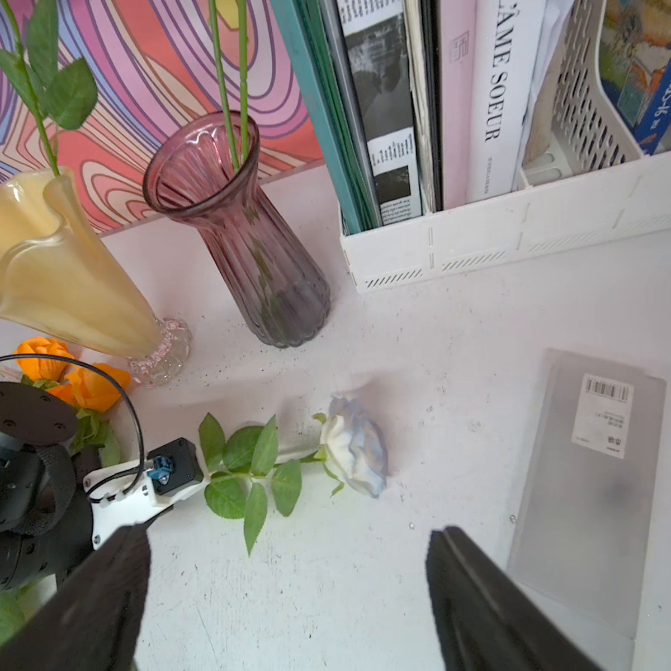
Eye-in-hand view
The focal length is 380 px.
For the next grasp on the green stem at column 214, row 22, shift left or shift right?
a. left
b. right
a. left
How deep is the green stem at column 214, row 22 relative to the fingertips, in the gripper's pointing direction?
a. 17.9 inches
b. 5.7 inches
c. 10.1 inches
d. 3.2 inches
c. 10.1 inches
